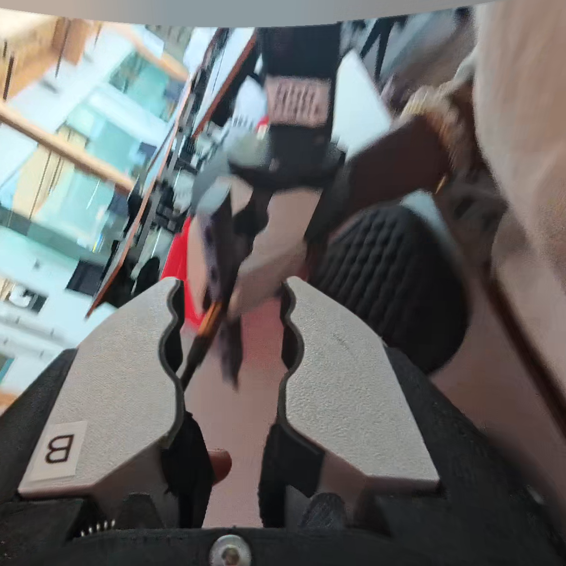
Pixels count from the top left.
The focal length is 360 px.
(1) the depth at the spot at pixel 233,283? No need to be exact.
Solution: 17 centimetres
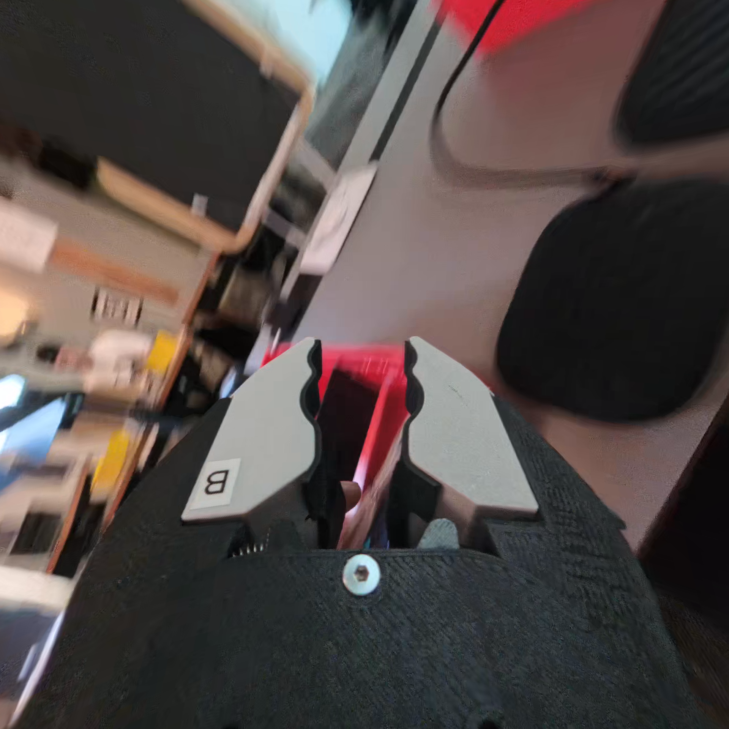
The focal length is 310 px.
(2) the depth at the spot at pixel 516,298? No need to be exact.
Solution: 26 centimetres
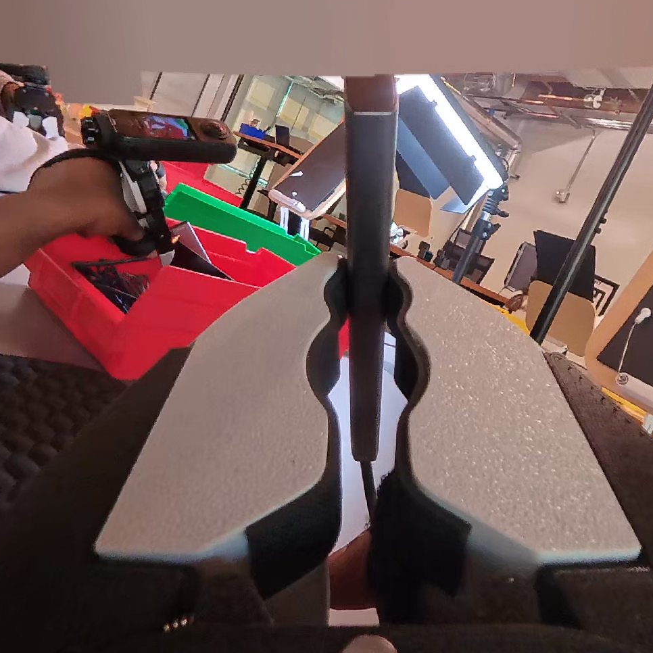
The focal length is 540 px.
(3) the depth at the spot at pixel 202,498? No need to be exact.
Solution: 7 centimetres
